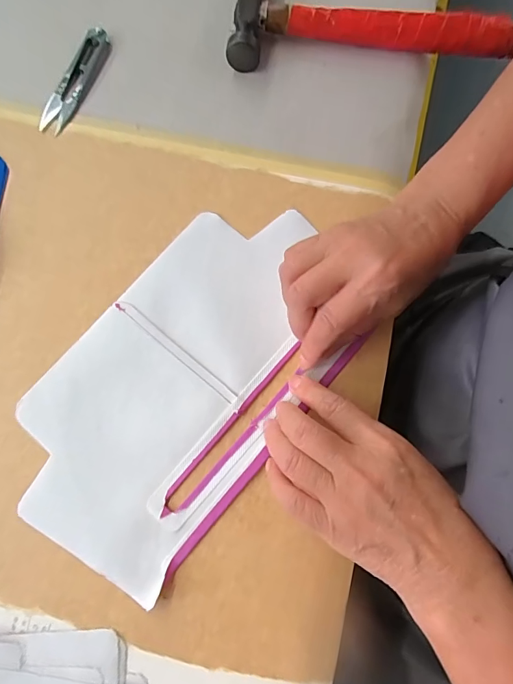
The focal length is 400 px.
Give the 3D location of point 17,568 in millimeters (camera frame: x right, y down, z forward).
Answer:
(-165, 156, 278)

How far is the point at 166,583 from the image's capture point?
10.85 inches

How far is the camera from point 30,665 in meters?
0.263

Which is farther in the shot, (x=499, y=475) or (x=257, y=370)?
(x=257, y=370)

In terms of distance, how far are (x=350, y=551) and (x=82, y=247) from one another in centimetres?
28.6

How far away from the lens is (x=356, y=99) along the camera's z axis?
0.343 m

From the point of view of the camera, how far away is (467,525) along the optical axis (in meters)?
0.223

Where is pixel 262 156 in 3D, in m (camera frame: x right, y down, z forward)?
(0.005, -0.154, 0.335)

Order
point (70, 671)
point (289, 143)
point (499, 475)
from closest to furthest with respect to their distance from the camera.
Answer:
1. point (499, 475)
2. point (70, 671)
3. point (289, 143)

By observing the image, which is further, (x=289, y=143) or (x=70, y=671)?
(x=289, y=143)

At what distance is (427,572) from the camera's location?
0.216 meters

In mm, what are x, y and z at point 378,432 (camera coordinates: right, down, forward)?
(73, 54, 242)

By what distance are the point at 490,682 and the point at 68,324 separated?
1.097 ft

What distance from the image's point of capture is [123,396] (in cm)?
29.8

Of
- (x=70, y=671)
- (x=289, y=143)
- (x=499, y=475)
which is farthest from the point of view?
(x=289, y=143)

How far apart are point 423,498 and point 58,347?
0.270 meters

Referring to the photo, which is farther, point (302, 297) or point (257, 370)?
point (257, 370)

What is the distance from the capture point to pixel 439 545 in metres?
0.218

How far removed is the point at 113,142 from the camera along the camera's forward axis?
13.36 inches

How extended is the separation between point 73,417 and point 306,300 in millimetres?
188

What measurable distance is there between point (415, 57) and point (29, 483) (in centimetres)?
46.3

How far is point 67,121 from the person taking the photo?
0.342m

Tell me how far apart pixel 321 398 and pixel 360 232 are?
110mm
